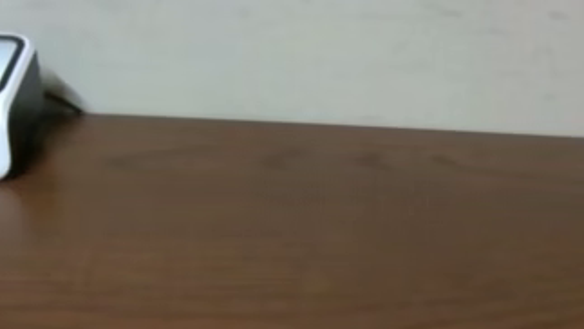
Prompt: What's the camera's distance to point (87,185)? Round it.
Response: 0.48 metres

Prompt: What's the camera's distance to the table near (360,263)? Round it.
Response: 0.40 metres

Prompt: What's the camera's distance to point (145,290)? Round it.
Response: 0.37 metres

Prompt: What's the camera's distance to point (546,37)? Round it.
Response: 0.57 metres

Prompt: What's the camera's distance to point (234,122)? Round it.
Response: 0.61 metres

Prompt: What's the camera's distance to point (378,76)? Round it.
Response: 0.59 metres

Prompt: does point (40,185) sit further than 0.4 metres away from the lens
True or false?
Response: true

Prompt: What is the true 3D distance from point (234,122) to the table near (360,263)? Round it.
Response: 0.25 metres

